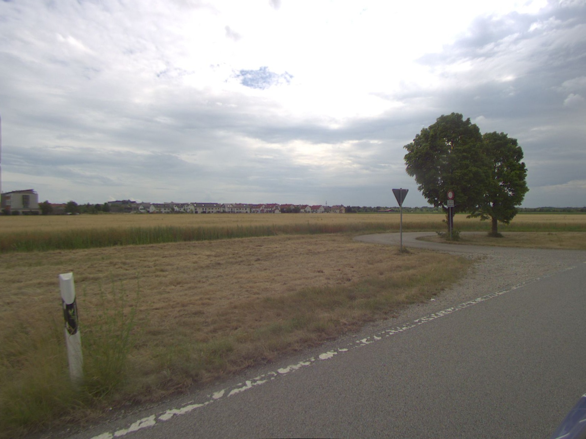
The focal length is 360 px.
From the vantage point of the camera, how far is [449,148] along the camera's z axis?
23.5 metres

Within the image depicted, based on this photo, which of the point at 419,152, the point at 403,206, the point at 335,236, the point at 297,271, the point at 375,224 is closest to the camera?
the point at 297,271

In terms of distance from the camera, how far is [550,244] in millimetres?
19068

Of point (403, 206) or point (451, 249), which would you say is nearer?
point (403, 206)

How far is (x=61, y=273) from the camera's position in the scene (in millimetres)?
9931

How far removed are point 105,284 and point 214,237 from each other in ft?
45.7

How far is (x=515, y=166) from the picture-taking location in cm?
2731

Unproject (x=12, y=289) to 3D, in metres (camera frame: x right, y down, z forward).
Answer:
(-6.07, 1.46, 8.07)

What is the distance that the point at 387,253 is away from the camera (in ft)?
48.0

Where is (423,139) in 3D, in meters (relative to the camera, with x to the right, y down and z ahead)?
(8.63, -5.09, 23.69)

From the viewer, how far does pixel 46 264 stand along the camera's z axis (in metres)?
11.2

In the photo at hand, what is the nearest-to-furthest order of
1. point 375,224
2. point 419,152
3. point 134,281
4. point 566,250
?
1. point 134,281
2. point 566,250
3. point 419,152
4. point 375,224

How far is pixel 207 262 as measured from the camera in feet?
40.3

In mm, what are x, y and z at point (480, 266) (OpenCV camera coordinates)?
(5769, 1394, 11070)

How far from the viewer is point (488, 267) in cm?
1070

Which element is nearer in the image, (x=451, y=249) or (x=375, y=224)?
(x=451, y=249)

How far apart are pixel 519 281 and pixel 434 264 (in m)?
2.54

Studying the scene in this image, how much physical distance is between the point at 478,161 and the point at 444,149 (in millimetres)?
2328

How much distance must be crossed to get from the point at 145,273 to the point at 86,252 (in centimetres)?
654

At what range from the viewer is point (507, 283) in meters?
8.22

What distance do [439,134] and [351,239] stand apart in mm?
8714

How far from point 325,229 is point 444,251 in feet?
50.4
